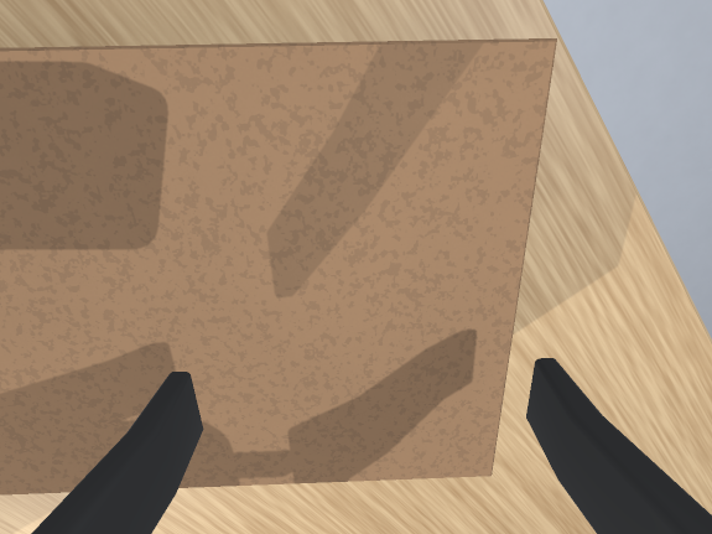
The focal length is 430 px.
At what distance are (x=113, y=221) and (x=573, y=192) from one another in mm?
191

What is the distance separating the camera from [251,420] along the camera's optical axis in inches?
6.54

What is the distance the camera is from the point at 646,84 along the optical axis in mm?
1026

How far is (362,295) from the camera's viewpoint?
14.5 cm

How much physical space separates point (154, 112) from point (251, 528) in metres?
0.28

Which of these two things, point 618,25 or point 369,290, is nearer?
point 369,290

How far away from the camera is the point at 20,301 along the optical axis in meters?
0.14

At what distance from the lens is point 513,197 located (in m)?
0.13

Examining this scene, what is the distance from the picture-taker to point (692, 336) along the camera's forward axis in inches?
9.35

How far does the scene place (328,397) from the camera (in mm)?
162

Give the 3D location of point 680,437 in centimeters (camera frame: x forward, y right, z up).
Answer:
(26.9, 20.3, -10.7)

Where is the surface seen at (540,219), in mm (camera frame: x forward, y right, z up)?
(207, 89, 23)

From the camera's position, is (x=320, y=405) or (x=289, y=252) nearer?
(x=289, y=252)

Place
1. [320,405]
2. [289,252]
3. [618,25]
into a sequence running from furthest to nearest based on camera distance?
[618,25], [320,405], [289,252]

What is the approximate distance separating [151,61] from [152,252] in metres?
0.06

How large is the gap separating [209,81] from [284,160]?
0.092 ft

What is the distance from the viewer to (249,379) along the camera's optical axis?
6.22 inches

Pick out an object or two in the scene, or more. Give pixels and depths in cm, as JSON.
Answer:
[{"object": "box", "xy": [247, 253], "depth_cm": 13.7}]
